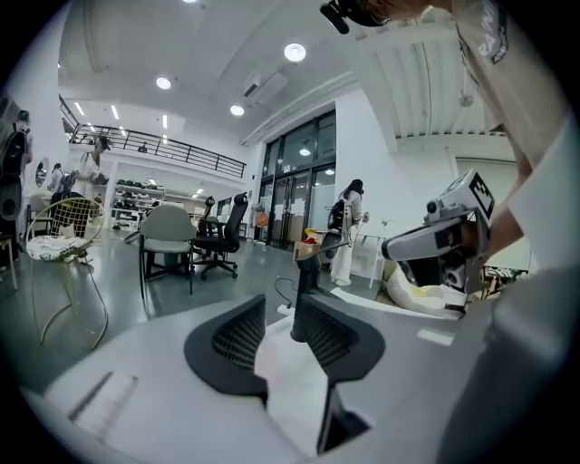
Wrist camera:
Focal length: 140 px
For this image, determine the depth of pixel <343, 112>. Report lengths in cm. Pixel <343, 112> sits about 280.7 centimetres away.
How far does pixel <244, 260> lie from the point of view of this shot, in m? 2.581 metres or so.
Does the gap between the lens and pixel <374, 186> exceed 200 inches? Nope
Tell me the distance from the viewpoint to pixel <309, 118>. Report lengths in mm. I'd say 3898 millimetres.
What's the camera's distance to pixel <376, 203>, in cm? Somewhere near 233.2 centimetres.
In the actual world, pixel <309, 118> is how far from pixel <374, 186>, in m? My estimate is 3.493 metres.
